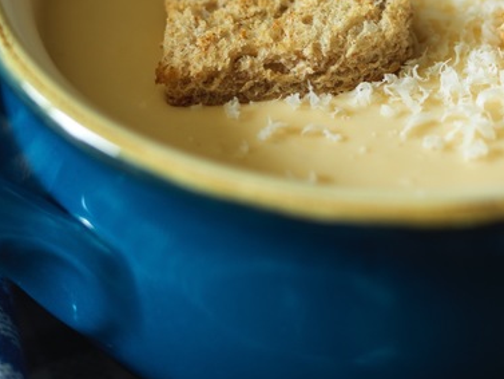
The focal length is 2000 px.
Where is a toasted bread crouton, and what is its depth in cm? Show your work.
Position in the image: (274, 20)
Edge pixels: (167, 12), (411, 28)
Span in the image = sqrt((411 - 167)^2 + (28 - 12)^2) = 245 px
Actual span: about 3.6 cm
Depth = focal length * actual span / span in the image = 2000 * 3.6 / 245 = 29.4 cm
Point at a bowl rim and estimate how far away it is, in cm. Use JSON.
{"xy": [265, 185], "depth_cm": 24.9}
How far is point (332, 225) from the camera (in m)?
0.249
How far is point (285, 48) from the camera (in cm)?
29.4
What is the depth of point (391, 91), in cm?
29.2
